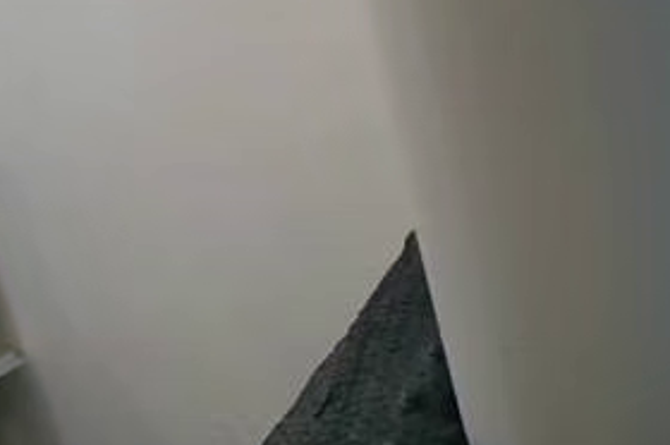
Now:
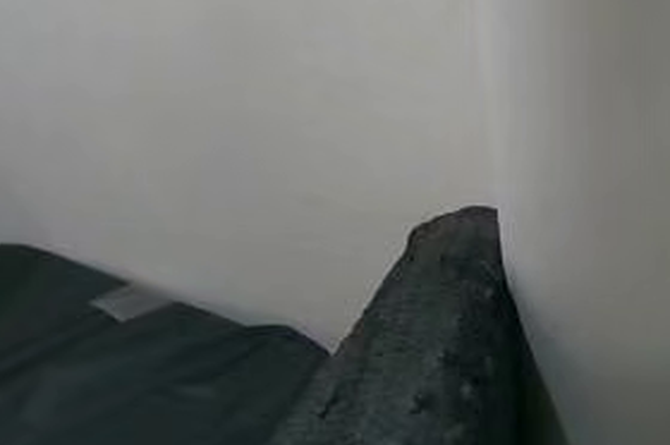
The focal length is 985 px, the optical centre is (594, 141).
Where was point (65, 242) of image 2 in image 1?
out of view
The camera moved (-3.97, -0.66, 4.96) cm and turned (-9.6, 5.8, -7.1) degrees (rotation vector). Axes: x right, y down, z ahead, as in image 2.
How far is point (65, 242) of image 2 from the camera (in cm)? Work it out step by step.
In image 1: out of view, so can't triangulate
Depth by eye ≈ 79.8 cm
